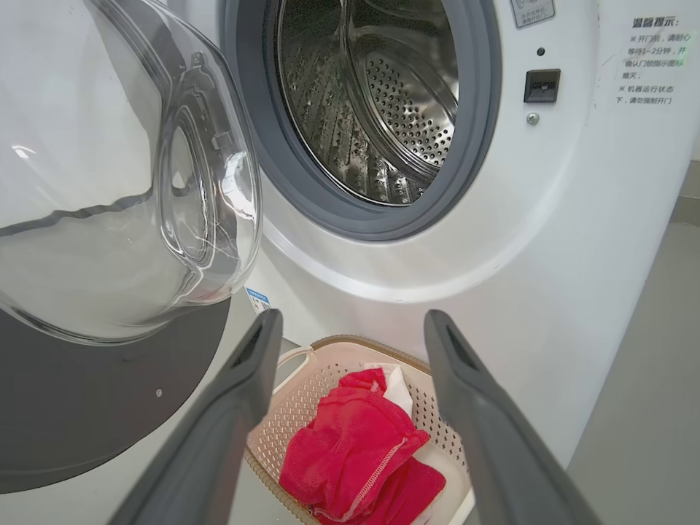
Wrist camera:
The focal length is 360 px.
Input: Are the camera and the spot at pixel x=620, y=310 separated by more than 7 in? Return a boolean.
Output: true
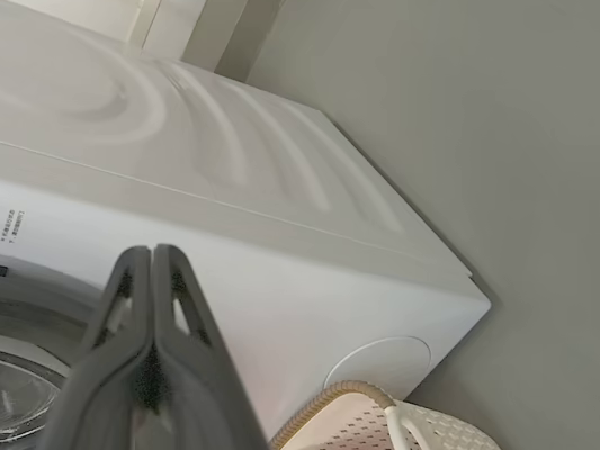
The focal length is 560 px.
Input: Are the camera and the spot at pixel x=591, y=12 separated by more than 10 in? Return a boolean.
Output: true
